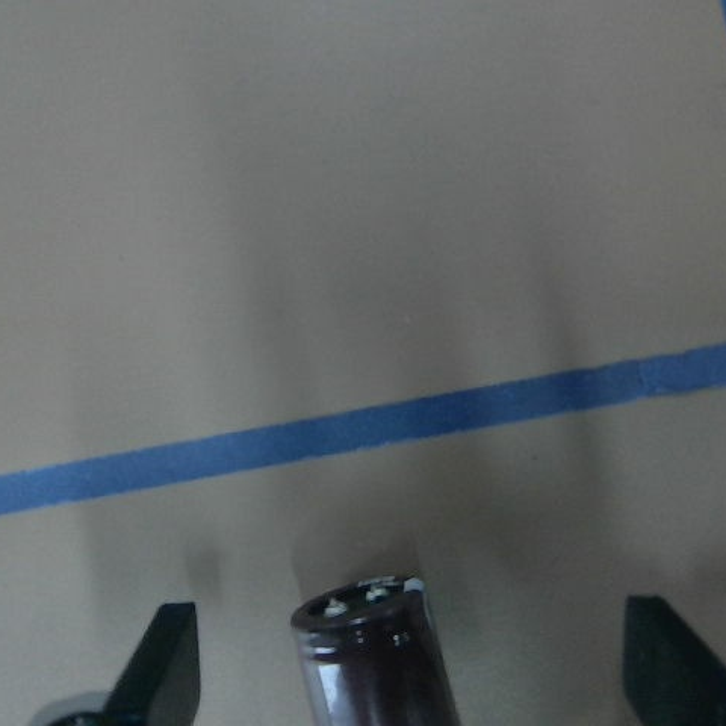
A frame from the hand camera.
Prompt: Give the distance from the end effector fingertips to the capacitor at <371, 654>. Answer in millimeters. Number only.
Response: 22

